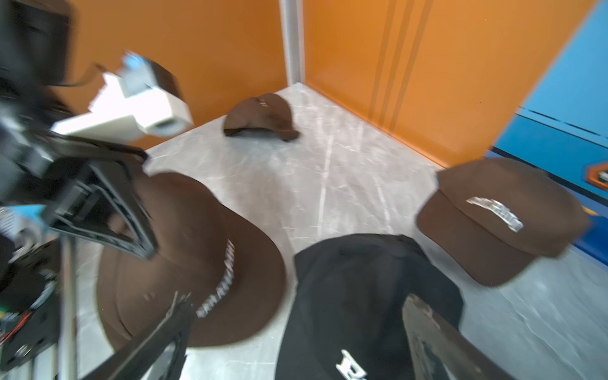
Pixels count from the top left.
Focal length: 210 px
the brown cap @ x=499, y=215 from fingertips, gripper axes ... right by 0.311m, down by 0.099m, forward by 0.216m
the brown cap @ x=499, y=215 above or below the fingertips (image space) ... above
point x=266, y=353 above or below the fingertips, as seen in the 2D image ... below
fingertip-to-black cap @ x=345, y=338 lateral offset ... right by 0.046m
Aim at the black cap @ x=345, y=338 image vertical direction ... down
